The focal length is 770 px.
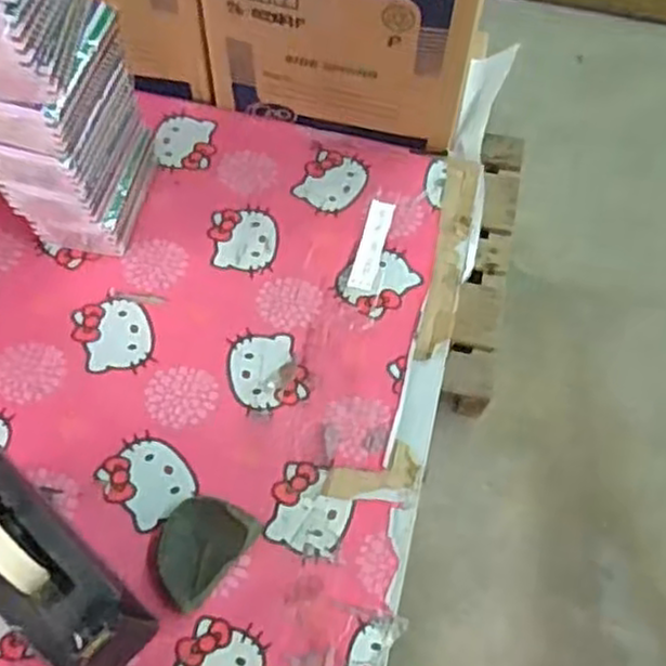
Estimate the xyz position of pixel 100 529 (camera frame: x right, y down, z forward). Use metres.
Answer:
(-0.202, 0.170, 0.684)

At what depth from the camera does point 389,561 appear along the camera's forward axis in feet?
2.19

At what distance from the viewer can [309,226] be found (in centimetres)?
83.4

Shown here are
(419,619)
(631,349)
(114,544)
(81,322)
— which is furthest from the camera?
(631,349)

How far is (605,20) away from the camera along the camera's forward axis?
1.95 m

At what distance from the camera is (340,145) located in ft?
2.91

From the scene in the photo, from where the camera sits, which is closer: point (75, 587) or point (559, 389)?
point (75, 587)

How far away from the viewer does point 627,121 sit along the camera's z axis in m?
1.85

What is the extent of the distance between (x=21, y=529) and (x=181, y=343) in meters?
0.23

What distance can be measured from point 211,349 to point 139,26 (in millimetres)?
371

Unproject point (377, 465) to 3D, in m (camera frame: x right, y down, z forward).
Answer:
(0.041, 0.121, 0.710)

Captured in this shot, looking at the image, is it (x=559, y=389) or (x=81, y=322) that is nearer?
(x=81, y=322)

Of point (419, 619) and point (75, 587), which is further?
point (419, 619)

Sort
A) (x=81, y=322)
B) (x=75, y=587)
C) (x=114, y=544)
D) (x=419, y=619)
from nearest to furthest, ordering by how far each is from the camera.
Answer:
(x=75, y=587)
(x=114, y=544)
(x=81, y=322)
(x=419, y=619)

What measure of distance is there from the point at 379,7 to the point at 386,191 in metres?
0.20

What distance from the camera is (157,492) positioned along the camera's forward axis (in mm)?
697

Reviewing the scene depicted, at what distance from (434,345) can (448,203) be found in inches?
7.17

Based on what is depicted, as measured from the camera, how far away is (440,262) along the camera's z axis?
0.81 meters

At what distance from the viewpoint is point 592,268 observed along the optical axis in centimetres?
153.4

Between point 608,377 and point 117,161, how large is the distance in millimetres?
1054

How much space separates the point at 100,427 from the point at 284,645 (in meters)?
0.26

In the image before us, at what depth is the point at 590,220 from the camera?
5.321 feet

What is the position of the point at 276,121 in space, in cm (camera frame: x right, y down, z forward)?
(-6.6, -24.8, 89.9)
